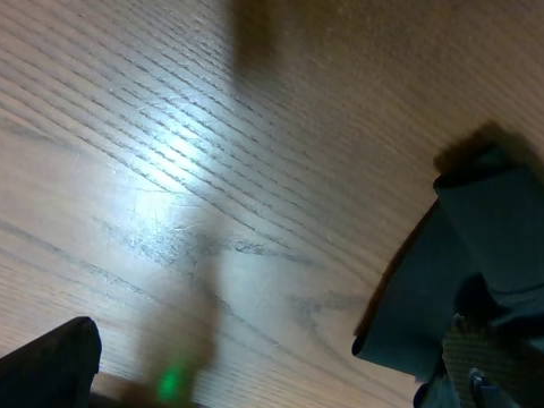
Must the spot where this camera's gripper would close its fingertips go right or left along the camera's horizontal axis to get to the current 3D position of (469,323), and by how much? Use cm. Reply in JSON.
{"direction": "right", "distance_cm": 4.7}

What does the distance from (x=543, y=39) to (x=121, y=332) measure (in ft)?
0.932

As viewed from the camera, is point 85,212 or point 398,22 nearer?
point 398,22

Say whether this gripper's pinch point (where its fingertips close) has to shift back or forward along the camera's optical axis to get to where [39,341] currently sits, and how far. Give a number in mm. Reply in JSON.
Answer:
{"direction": "back", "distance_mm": 20}

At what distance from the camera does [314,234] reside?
0.681 ft

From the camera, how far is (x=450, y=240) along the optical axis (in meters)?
0.204

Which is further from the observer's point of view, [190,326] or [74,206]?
[190,326]

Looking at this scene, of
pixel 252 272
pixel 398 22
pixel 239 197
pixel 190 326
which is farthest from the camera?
pixel 190 326

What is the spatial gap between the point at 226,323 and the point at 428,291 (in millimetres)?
129

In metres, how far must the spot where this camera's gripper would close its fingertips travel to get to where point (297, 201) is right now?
0.109

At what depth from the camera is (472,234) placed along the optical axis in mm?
175

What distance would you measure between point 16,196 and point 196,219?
0.096 m

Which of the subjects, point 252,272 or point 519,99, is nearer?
point 519,99

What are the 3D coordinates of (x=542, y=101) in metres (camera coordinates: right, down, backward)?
(0.127, -0.048, -0.171)

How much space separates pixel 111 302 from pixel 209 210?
96mm

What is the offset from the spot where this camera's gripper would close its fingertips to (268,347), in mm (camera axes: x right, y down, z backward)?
(-2, 65, -159)

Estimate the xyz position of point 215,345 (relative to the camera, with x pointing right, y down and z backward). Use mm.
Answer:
(-39, 97, -253)

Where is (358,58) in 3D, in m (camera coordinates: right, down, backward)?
(0.038, -0.064, -0.162)

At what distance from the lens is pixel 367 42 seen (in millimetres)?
159

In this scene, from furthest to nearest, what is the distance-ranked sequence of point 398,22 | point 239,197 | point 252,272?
point 252,272 → point 239,197 → point 398,22

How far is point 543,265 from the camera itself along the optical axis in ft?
0.570

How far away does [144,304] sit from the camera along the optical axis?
0.233 metres

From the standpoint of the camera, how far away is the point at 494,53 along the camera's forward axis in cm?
16.1

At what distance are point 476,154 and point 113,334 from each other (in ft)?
0.806

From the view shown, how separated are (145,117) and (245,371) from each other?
192 mm

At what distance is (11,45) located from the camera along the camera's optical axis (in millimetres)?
158

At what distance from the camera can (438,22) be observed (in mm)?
155
